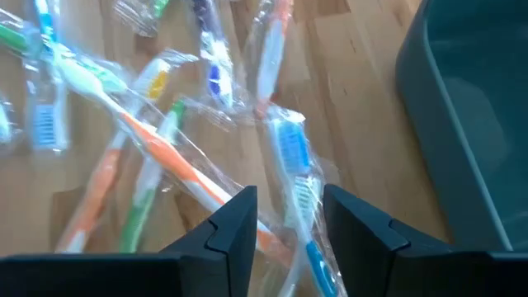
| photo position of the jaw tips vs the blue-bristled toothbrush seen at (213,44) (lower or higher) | lower |
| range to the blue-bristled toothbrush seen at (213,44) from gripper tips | 13 centimetres |
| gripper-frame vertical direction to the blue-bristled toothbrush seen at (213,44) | up |
